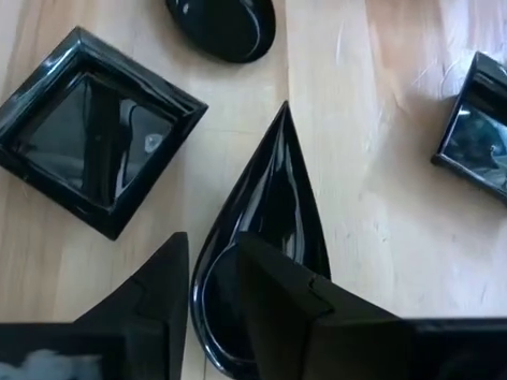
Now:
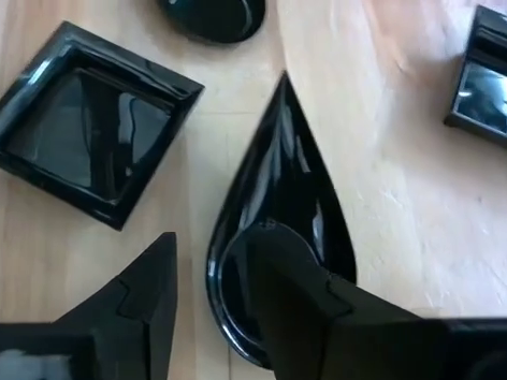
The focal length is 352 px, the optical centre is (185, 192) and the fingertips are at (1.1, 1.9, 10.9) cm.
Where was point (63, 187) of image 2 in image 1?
[62, 190]
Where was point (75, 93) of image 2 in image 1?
[80, 97]
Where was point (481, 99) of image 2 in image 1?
[468, 141]
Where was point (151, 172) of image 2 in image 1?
[153, 182]
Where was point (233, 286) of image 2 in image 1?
[214, 307]
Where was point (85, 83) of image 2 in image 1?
[91, 87]
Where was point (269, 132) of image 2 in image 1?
[266, 154]
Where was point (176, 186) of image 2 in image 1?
[171, 199]
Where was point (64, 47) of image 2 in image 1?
[75, 51]
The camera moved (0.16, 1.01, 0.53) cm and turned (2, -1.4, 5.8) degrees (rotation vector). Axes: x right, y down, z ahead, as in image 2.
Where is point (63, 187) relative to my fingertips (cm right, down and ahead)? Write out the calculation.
Match in image 1: (62, 190)
Lens distortion: small
With the camera's turn undone = (62, 190) rotated by (-2, 1.4, -5.8) degrees = (72, 214)
Shift in y = 214 - 187 = 27 px
Pixels from centre = 214 - 192 = 22 px
Depth = (focal length * move down - pixels from centre * move ahead) / shift = (352 * 1.01 - 22 * 0.53) / 27 = (355.52 - 11.66) / 27 = 343.86 / 27 = 12.7 cm
Right of the camera = (x - centre x) * depth / focal length = (63 - 185) * 12.7 / 352 = -4.4 cm
Down from the camera = (y - centre y) * depth / focal length = (187 - 192) * 12.7 / 352 = -0.2 cm
From the fingertips = (right, down, depth) - fingertips = (-4.4, -0.2, 12.7) - (1.1, 1.9, 10.9) = (-5.5, -2.1, 1.8) cm
If I closed now, would that point be between the fingertips? no
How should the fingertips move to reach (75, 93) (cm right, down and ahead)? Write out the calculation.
Match in image 1: (80, 97)
Lens distortion: small
With the camera's turn undone = (80, 97) rotated by (-2, 1.4, -5.8) degrees = (82, 121)
Shift in y = 121 - 93 = 28 px
Pixels from centre = 121 - 192 = -71 px
Depth = (focal length * move down - pixels from centre * move ahead) / shift = (352 * 1.01 - (-71) * 0.53) / 28 = (355.52 - (-37.63)) / 28 = 393.15 / 28 = 14.0 cm
Right of the camera = (x - centre x) * depth / focal length = (75 - 185) * 14.0 / 352 = -4.4 cm
Down from the camera = (y - centre y) * depth / focal length = (93 - 192) * 14.0 / 352 = -3.9 cm
From the fingertips = (right, down, depth) - fingertips = (-4.4, -3.9, 14.0) - (1.1, 1.9, 10.9) = (-5.5, -5.8, 3.1) cm
If I closed now, would that point be between the fingertips? no
